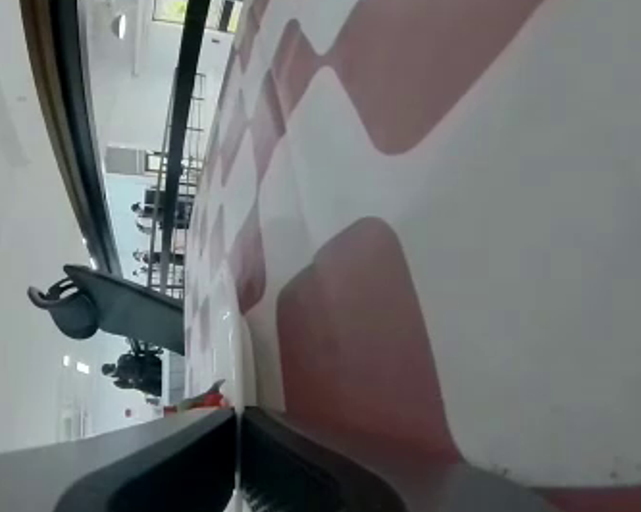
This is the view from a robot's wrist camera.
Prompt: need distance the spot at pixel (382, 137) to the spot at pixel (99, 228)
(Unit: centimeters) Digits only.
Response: 83

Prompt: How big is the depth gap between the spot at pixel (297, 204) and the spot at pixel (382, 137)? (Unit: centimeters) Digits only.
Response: 5

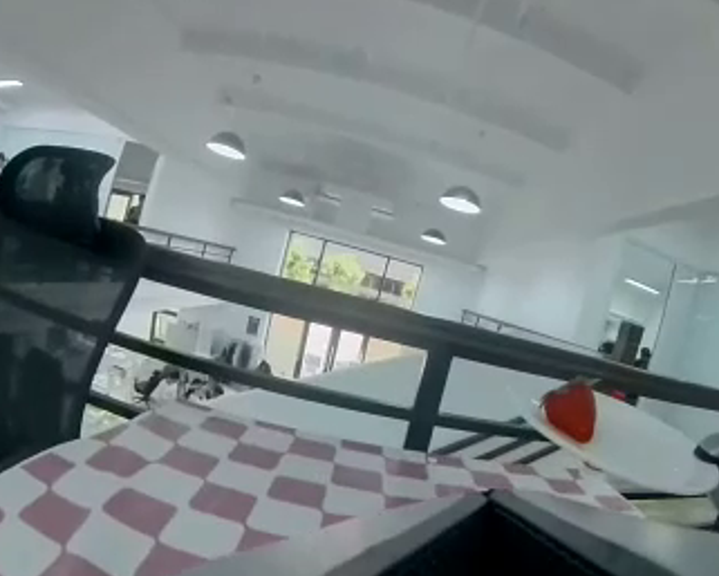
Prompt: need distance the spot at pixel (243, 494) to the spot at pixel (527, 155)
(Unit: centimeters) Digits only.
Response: 514

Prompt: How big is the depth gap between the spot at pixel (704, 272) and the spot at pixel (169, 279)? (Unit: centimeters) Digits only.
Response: 214

